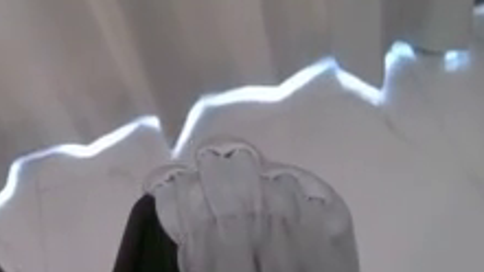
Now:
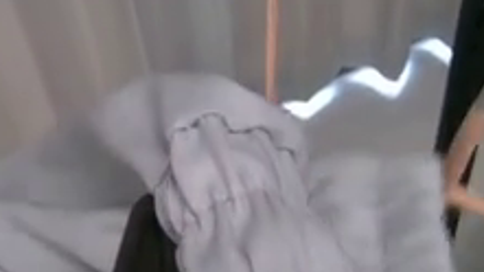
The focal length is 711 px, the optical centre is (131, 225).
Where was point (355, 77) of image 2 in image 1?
out of view
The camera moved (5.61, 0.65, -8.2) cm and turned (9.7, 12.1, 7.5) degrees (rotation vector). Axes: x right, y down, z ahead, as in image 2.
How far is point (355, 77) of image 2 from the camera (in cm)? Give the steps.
Match in image 1: out of view, so can't triangulate
Depth by eye: about 171.2 cm
